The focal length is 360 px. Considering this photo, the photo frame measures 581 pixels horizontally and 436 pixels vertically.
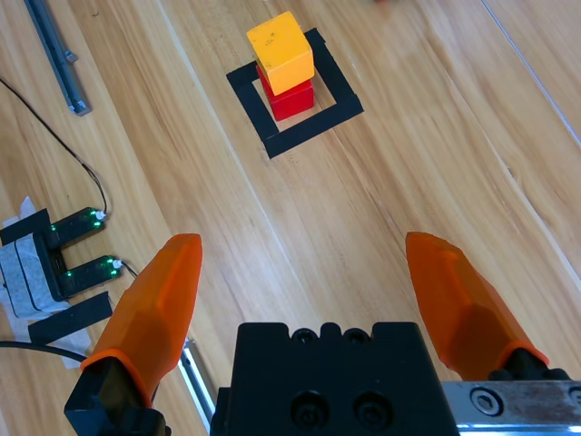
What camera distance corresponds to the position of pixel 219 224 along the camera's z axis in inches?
13.54

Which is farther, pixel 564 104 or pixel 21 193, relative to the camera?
pixel 21 193

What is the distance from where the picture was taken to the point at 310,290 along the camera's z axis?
32.8cm

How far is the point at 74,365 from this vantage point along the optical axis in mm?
340

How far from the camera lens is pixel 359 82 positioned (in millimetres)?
348

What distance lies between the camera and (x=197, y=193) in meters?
0.35

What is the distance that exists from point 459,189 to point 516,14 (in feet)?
0.60

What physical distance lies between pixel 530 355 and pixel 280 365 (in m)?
0.06

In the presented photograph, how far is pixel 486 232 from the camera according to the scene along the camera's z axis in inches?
12.57

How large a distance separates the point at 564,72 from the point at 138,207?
42.7 centimetres

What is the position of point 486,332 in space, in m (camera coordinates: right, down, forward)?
(0.054, 0.030, 0.097)

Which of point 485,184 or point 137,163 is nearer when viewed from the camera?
point 485,184

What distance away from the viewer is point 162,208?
13.84 inches

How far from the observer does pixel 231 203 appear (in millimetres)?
345

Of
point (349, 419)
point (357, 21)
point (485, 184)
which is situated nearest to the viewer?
point (349, 419)

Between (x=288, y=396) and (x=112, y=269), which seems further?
(x=112, y=269)

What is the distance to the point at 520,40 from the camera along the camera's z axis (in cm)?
33.7

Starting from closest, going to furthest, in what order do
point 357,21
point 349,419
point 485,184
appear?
point 349,419
point 485,184
point 357,21

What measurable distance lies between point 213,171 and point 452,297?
283mm

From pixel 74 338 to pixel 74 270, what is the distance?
68 millimetres

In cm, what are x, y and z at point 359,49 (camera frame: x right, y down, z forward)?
(6.9, -17.5, 35.2)

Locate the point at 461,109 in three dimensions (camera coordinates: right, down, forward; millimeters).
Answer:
(162, -110, 334)
